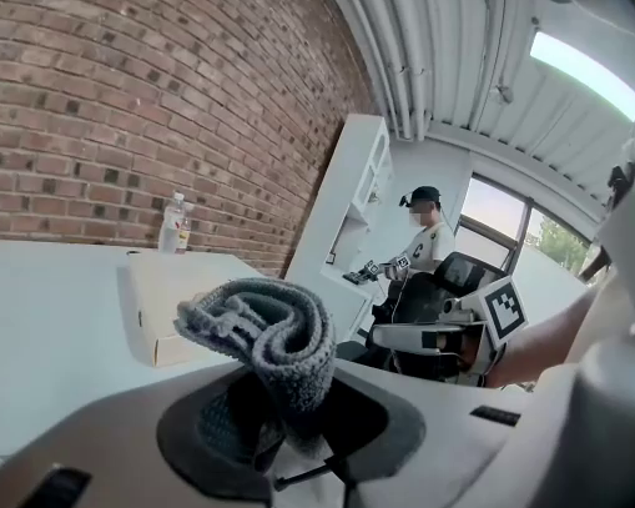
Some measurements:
**camera to the point at (x=154, y=235) distance pls**
It's about 55.7 cm away.

**the point at (x=391, y=207) vs the box @ (x=160, y=311), which is further away**
The point at (x=391, y=207), I'd say.

**What's the camera's distance to the point at (x=167, y=308)?**
That's 24.7 cm.

**What's the range from the camera to the point at (x=136, y=120)?**
Estimated at 36.3 cm.

**what is distance of the point at (x=257, y=111) to the camera**
The point at (x=257, y=111) sits about 73.8 cm away.

